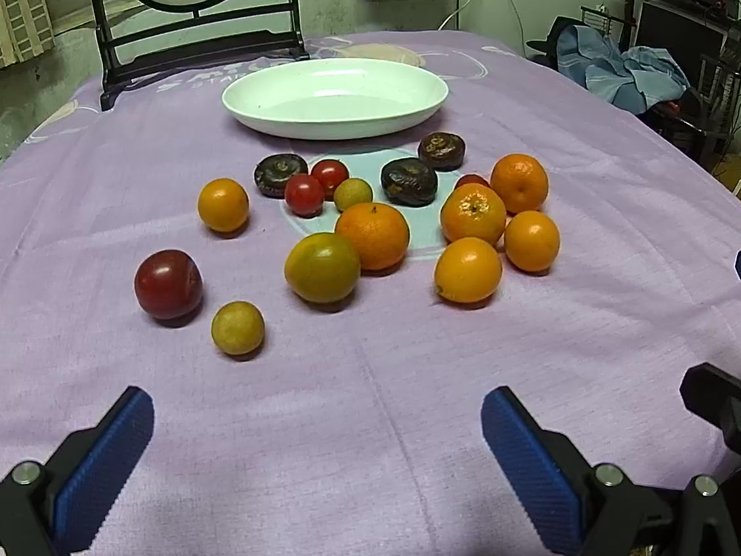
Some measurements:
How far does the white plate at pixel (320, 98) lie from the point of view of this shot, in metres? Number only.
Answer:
0.455
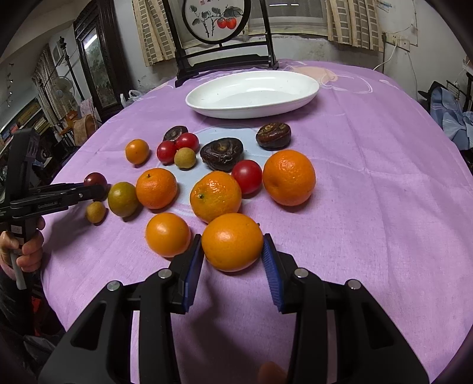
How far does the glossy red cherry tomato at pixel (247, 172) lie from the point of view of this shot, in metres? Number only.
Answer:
0.152
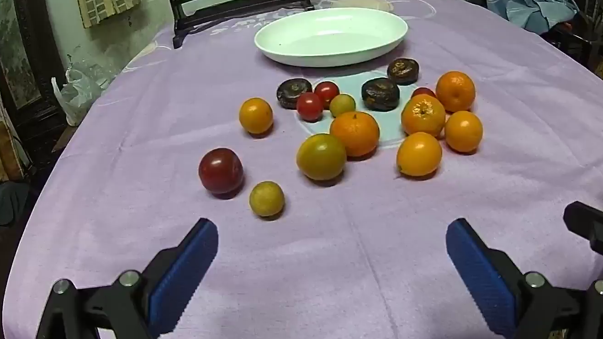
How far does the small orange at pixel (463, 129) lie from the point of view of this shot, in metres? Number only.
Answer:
0.224
